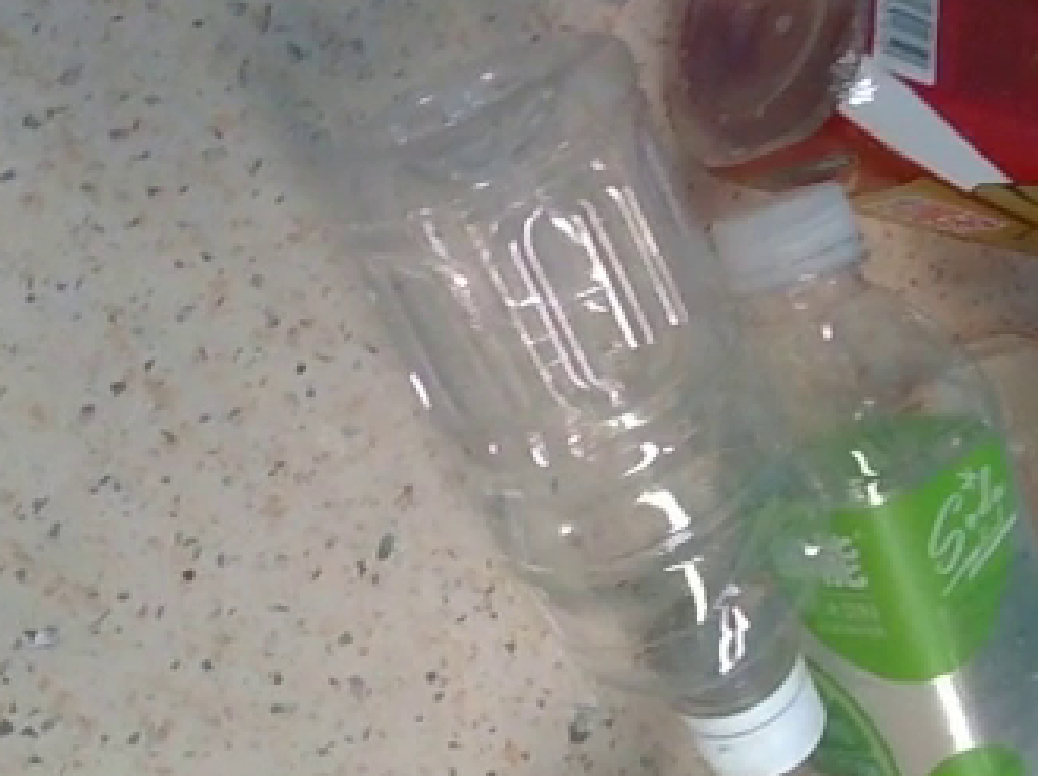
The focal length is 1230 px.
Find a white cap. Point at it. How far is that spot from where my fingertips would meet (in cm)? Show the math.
Where the fingertips would meet: pixel (562, 717), depth ≈ 9.3 cm
White cap: pixel (752, 742), depth ≈ 25.9 cm
Forward = object depth - fingertip depth = 25.9 - 9.3 = 16.6 cm
Right of the fingertips ≈ 4.3 cm
Down from the fingertips ≈ 6.7 cm
Straight-line distance = √(forward² + right² + down²) = √(16.6² + 4.3² + 6.7²) = 18.4 cm
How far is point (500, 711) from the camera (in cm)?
26.6
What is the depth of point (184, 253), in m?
0.241
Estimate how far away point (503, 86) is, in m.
0.209
